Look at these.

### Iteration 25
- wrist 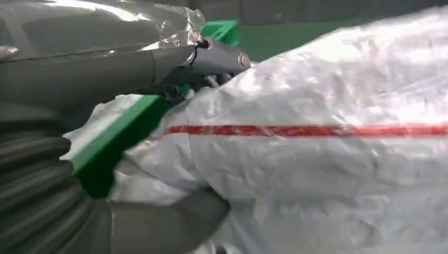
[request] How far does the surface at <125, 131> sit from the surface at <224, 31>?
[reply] Roughly 17.7cm in a straight line.

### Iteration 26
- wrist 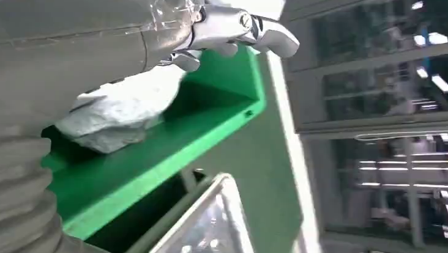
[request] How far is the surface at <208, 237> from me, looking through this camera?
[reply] I'd estimate 29.8cm.

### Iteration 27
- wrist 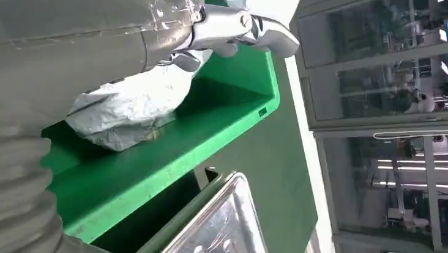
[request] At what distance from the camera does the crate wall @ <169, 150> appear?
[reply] About 23.6cm from the camera.
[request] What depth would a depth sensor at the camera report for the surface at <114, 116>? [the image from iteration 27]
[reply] 23.2cm, roughly.
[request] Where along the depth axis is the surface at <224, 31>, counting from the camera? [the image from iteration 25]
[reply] Close to 27.2cm.

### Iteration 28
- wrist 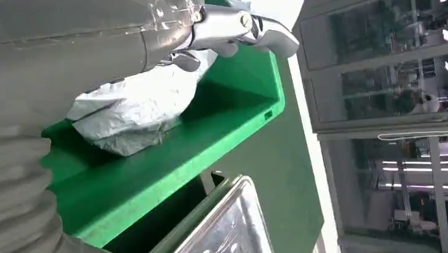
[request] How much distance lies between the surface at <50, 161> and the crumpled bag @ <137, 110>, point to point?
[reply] They're about 9.1cm apart.
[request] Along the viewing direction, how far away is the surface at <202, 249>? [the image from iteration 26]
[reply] Around 28.7cm.
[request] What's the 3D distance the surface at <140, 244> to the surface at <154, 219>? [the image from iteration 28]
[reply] Best guess: 3.0cm.
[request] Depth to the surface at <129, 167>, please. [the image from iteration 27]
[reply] About 21.7cm from the camera.
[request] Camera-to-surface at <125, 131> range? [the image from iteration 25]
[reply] Its depth is about 16.1cm.
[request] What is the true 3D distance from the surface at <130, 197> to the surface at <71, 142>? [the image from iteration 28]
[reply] It comes to 11.7cm.
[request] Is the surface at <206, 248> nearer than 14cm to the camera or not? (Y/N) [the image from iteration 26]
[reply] N
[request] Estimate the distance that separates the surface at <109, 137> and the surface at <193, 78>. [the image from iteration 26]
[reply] They're about 17.0cm apart.
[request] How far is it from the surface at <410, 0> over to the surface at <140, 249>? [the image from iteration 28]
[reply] 261.7cm or so.
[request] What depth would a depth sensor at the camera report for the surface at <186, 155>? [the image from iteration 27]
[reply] Estimated at 22.0cm.
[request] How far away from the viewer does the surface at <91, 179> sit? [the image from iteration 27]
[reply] About 21.0cm from the camera.
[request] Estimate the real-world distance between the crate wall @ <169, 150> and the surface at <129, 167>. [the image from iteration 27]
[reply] Best guess: 3.6cm.
